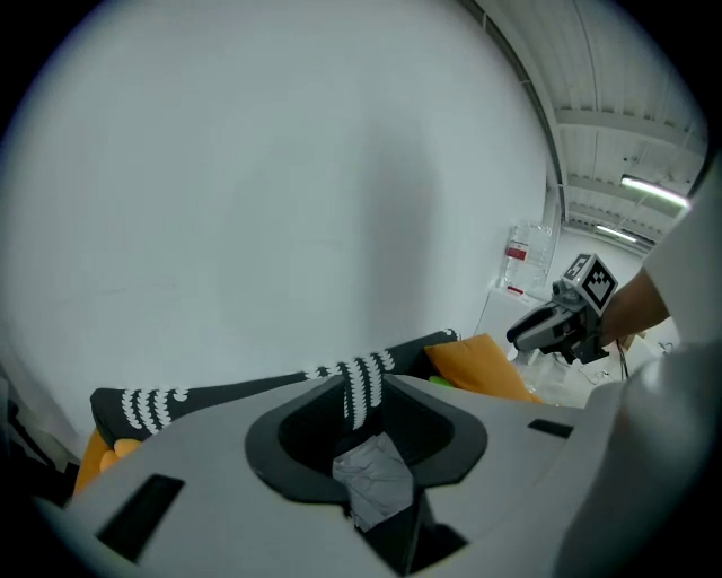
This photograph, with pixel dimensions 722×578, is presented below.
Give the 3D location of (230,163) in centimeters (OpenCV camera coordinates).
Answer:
(-26.3, -25.9, 24.9)

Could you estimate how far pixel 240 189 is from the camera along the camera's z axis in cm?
28.0

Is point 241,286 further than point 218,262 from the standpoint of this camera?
Yes

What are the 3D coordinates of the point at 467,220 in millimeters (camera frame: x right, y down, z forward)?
(472, -305, 646)

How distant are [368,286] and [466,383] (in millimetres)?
492

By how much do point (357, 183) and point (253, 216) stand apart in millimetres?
258

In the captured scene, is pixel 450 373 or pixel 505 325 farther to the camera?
pixel 505 325

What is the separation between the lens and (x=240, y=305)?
356 millimetres

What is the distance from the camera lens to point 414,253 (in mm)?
556

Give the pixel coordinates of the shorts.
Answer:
[372, 479]

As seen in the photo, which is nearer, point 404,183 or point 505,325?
point 404,183

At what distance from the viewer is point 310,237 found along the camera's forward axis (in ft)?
1.268

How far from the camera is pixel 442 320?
78.4cm

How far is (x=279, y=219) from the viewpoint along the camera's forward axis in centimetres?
33.9

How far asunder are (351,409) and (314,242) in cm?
55.1

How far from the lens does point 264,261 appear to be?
353 millimetres

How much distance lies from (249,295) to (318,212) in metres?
0.253

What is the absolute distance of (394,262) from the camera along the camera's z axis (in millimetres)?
528
